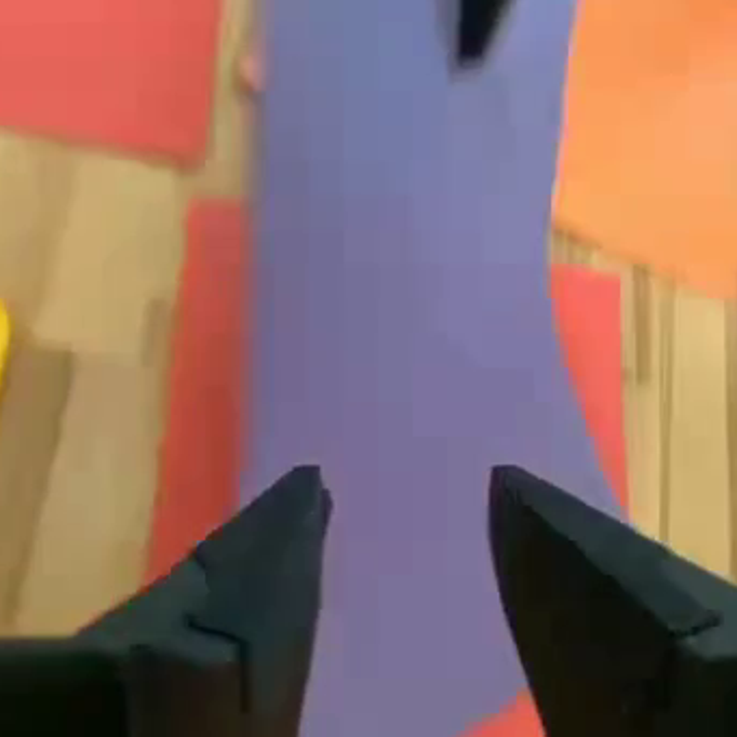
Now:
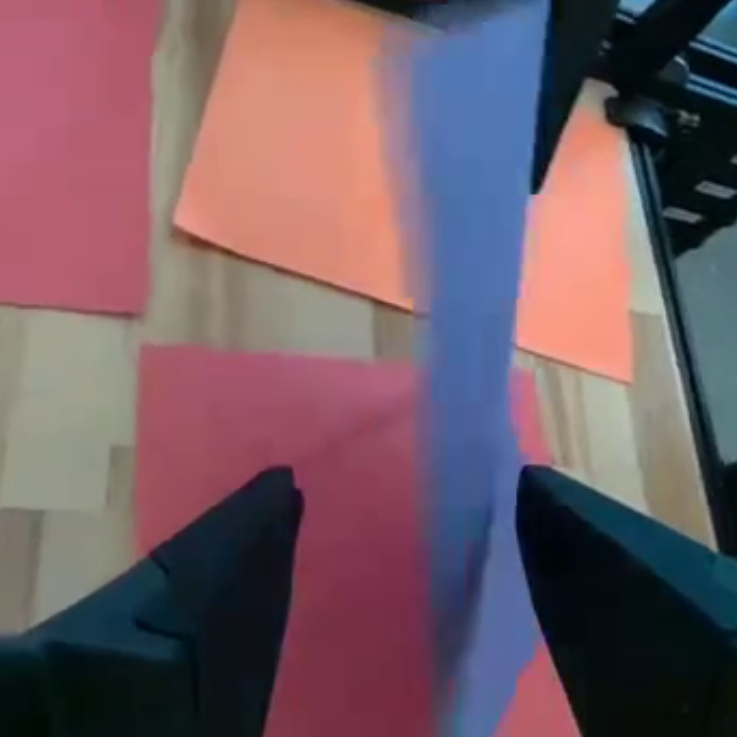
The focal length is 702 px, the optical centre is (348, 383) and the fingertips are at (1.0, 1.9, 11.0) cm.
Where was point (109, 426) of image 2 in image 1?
[150, 276]
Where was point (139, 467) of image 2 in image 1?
[177, 326]
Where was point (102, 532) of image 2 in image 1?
[136, 388]
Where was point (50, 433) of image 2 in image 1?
[91, 276]
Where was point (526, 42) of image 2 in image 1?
out of view
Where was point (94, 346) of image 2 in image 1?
[142, 195]
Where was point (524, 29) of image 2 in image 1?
out of view
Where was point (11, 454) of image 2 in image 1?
[49, 295]
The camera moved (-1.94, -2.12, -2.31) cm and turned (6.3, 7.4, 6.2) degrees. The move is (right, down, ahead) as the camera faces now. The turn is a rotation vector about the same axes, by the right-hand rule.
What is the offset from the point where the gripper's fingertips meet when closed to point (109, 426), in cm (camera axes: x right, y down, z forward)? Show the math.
Match in image 1: (150, 276)
Lens distortion: small
Without the rotation = (150, 276) rotated by (-6.3, -7.4, -6.2) degrees = (44, 379)
Disparity in x = 44 - 109 = -65 px
Pixels from centre = 44 - 348 = -304 px
Depth = (focal length * move right - pixels from centre * move ahead) / disparity = (702 * (-1.94) - (-304) * (-2.31)) / (-65) = (-1361.88 - 702.24) / (-65) = -2064.12 / (-65) = 31.8 cm
Right of the camera = (x - centre x) * depth / focal length = (109 - 348) * 31.8 / 702 = -10.8 cm
Down from the camera = (y - centre y) * depth / focal length = (426 - 383) * 31.8 / 702 = 1.9 cm
Offset = (right, down, depth) - fingertips = (-10.8, 1.9, 31.8) - (1.0, 1.9, 11.0) = (-11.8, 0.0, 20.8) cm
Between the fingers? no
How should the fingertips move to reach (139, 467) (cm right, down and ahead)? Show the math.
Match in image 1: (177, 326)
Lens distortion: small
Without the rotation = (177, 326) rotated by (-6.3, -7.4, -6.2) degrees = (76, 427)
Disparity in x = 76 - 139 = -63 px
Pixels from centre = 76 - 348 = -272 px
Depth = (focal length * move right - pixels from centre * move ahead) / disparity = (702 * (-1.94) - (-272) * (-2.31)) / (-63) = (-1361.88 - 628.32) / (-63) = -1990.2 / (-63) = 31.6 cm
Right of the camera = (x - centre x) * depth / focal length = (139 - 348) * 31.6 / 702 = -9.4 cm
Down from the camera = (y - centre y) * depth / focal length = (467 - 383) * 31.6 / 702 = 3.8 cm
Offset = (right, down, depth) - fingertips = (-9.4, 3.8, 31.6) - (1.0, 1.9, 11.0) = (-10.4, 1.9, 20.6) cm
Between the fingers? no
